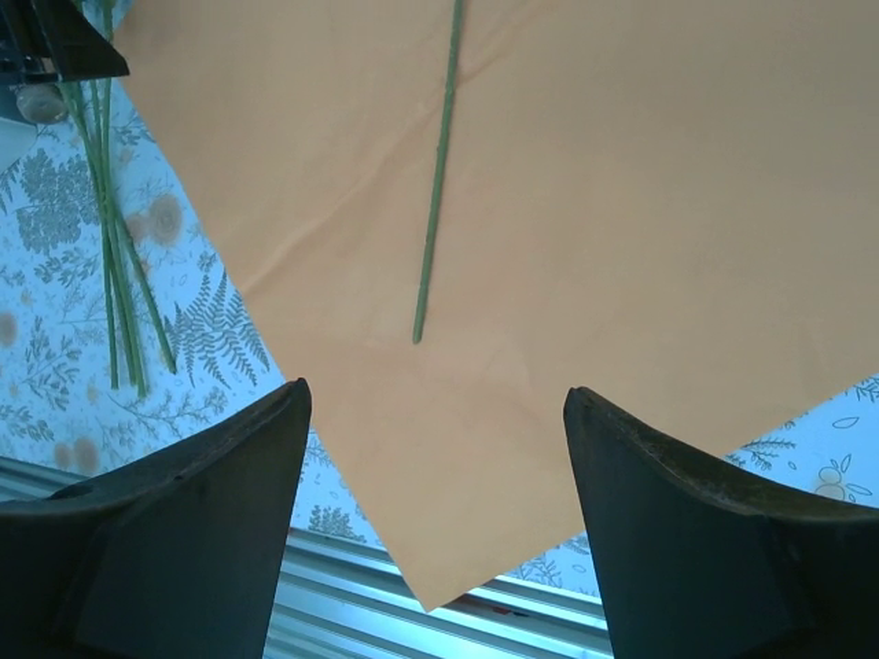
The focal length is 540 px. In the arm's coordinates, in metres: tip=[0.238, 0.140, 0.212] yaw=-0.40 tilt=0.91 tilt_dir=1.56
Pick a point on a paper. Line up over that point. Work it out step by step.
Paper: pixel (657, 243)
Where the gripper would land: (585, 344)
Error right in the picture ≈ 0.040 m
Error up in the picture ≈ 0.060 m
Picture right, in the arm's axes = (cos(yaw), sin(yaw)) = (cos(-0.40), sin(-0.40)) = (0.921, -0.389)
Picture up, in the arm's axes = (-sin(yaw), cos(yaw)) = (0.389, 0.921)
Move = error right × picture right + error up × picture up = 0.040 × (0.921, -0.389) + 0.060 × (0.389, 0.921) = (0.060, 0.040) m
Target = tip + move = (0.238, 0.140) + (0.060, 0.040) = (0.298, 0.180) m
Length of the move = √(0.060² + 0.040²) = 0.072 m
Lined up before moving (within 0.02 m)? 0.072 ≥ 0.02, so no
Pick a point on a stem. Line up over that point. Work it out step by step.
Stem: pixel (444, 144)
Where the gripper would land: (585, 344)
Error right in the picture ≈ -0.093 m
Error up in the picture ≈ 0.129 m
Picture right, in the arm's axes = (cos(yaw), sin(yaw)) = (cos(-0.40), sin(-0.40)) = (0.921, -0.389)
Picture up, in the arm's axes = (-sin(yaw), cos(yaw)) = (0.389, 0.921)
Move = error right × picture right + error up × picture up = -0.093 × (0.921, -0.389) + 0.129 × (0.389, 0.921) = (-0.035, 0.155) m
Target = tip + move = (0.238, 0.140) + (-0.035, 0.155) = (0.203, 0.295) m
Length of the move = √((-0.035)² + 0.155²) = 0.159 m
Lined up before moving (within 0.02 m)? 0.159 ≥ 0.02, so no
